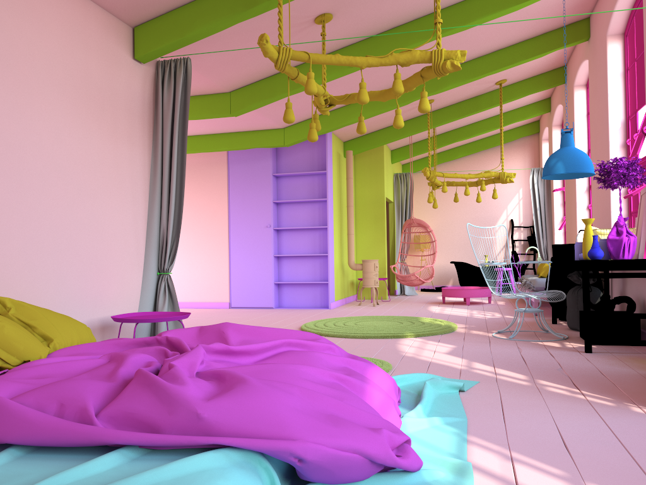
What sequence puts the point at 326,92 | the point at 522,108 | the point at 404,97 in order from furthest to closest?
the point at 522,108 → the point at 404,97 → the point at 326,92

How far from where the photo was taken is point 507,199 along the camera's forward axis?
13.9 m

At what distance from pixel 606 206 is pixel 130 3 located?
5.84 m

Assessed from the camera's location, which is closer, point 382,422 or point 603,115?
point 382,422

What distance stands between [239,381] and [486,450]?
3.87ft

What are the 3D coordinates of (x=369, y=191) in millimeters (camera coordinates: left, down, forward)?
(-967, -1178, 11509)

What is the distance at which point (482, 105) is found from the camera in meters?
10.0

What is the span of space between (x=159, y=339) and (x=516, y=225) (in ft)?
40.3

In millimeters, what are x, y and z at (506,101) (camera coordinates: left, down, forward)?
(-3269, -2610, 9945)

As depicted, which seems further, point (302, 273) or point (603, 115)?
point (302, 273)

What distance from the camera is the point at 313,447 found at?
1.88m

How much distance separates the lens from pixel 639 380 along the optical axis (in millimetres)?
3821

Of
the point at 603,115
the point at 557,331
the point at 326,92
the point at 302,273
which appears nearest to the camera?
the point at 326,92

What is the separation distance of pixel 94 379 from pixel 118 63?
10.8 ft

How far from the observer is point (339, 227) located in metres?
10.2

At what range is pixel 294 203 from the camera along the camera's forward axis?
389 inches

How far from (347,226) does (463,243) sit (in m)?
5.09

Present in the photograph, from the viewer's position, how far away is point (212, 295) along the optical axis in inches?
394

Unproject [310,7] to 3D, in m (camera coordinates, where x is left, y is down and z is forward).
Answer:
(0.13, -2.34, 5.43)

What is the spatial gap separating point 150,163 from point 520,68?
21.7 ft

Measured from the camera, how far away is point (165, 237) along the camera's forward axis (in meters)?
5.14

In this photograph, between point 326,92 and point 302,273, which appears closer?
point 326,92

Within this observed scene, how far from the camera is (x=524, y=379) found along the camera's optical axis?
3916 millimetres
